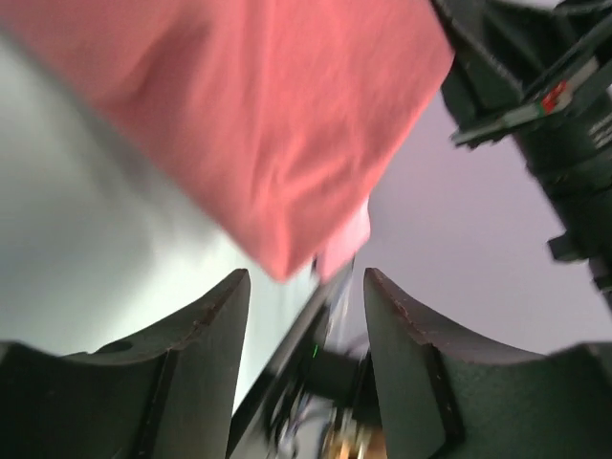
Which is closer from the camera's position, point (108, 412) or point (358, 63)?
point (108, 412)

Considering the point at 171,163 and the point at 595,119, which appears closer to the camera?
the point at 171,163

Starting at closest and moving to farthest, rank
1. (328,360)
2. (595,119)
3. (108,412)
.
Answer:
(108,412), (595,119), (328,360)

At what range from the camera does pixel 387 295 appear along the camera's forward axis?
0.11 meters

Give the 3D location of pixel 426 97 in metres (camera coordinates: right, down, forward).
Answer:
(0.062, -0.068, 0.193)

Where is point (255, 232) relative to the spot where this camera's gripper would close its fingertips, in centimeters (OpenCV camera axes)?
(-1.9, -1.6, 0.8)

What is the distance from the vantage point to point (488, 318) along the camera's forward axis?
0.68m

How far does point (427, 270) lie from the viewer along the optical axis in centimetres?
68.4

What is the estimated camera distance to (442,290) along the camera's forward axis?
690 millimetres

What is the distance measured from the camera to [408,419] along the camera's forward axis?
0.08m

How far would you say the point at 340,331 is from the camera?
738 mm

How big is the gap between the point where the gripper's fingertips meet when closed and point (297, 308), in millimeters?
253

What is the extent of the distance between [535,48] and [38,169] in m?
0.22

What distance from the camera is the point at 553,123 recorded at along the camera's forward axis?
0.713 feet

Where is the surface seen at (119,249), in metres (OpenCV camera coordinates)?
(-0.066, 0.007, 0.131)

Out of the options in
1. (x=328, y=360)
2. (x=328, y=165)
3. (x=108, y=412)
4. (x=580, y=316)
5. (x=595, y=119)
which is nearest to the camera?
(x=108, y=412)

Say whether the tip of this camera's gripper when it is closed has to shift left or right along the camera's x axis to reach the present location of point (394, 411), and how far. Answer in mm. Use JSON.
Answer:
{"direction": "right", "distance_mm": 25}

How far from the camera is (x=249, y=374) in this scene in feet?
0.95

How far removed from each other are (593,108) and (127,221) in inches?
9.58

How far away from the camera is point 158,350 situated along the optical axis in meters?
0.07

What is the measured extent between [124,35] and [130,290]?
0.285 feet

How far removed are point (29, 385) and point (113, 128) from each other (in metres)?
0.10

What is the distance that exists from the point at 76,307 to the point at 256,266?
0.15 metres

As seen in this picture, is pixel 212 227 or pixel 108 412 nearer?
pixel 108 412

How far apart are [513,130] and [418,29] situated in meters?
0.08

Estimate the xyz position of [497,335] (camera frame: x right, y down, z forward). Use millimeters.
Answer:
(357, 200, 686)

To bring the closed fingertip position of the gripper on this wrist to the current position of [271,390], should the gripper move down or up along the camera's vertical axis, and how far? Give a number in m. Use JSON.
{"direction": "down", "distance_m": 0.131}
